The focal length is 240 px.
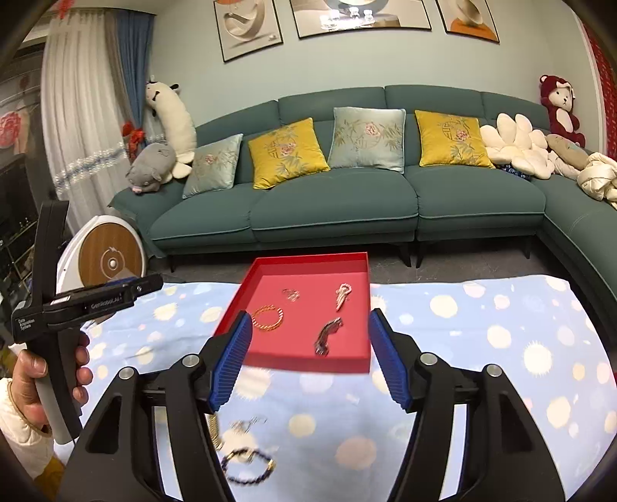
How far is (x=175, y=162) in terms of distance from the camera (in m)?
1.383

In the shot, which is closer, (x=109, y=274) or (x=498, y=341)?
(x=498, y=341)

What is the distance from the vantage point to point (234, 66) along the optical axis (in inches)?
52.27

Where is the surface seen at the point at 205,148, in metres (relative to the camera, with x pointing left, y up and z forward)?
(0.710, 0.699, 1.413)

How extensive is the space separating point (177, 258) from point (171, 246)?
0.440 m

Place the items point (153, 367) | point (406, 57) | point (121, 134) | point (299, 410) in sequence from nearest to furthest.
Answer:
point (299, 410)
point (153, 367)
point (406, 57)
point (121, 134)

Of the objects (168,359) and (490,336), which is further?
(168,359)

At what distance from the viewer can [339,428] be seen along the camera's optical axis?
0.228 m

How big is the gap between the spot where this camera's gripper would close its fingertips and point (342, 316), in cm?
28.0

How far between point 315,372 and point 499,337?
297 millimetres

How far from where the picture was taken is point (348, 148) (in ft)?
3.835

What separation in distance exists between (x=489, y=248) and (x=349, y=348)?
1.154 m

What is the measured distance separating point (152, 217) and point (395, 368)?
151.0 centimetres

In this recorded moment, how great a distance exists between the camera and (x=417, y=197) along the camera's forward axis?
2.785 ft

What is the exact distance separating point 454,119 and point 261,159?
1.144 m

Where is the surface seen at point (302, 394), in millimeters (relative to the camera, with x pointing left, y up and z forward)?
(9, -194, 279)

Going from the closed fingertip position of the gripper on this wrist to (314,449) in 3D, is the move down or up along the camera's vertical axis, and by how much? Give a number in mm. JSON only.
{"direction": "down", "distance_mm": 199}

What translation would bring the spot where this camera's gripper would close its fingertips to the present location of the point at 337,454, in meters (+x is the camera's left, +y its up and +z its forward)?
(-0.032, -0.200, 0.069)

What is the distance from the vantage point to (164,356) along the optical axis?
35.9 cm

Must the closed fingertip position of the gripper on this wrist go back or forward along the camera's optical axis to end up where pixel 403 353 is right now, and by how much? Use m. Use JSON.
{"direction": "back", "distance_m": 0.045}

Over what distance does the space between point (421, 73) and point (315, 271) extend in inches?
60.43

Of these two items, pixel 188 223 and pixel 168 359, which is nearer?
pixel 168 359

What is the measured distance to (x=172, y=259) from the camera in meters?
1.430

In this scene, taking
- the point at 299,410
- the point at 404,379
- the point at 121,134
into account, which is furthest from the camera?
the point at 121,134

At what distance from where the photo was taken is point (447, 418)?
0.048 meters

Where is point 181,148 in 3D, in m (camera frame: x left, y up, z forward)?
(0.997, 0.797, 1.550)

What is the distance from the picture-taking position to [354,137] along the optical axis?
114.1 cm
